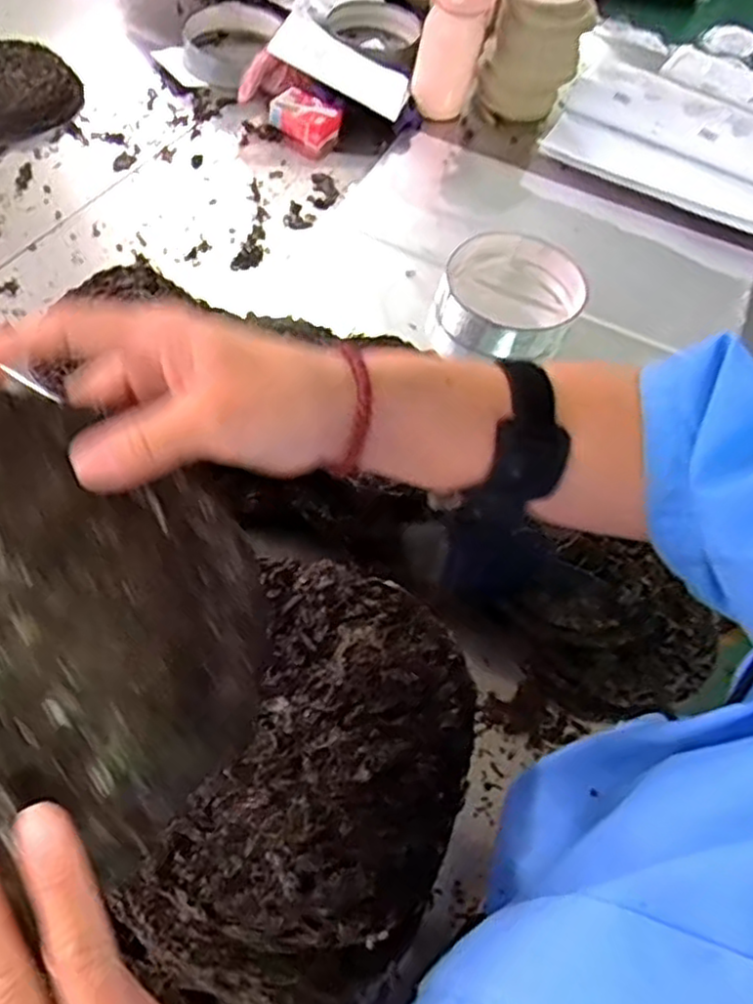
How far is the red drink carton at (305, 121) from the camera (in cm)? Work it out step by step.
Opposite edges: (269, 103), (338, 137)
Physical size: about 13.1 cm
Apparent size = sqrt((338 - 269)^2 + (137 - 103)^2) = 77 px
Focal length: about 720 px
Depth = focal length * physical size / apparent size = 720 * 13.1 / 77 = 122.5 cm
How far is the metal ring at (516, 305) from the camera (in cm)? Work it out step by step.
Opposite edges: (433, 298), (587, 298)
Physical size: about 22.4 cm
Apparent size = 587 - 433 = 154 px
Depth = focal length * physical size / apparent size = 720 * 22.4 / 154 = 104.7 cm
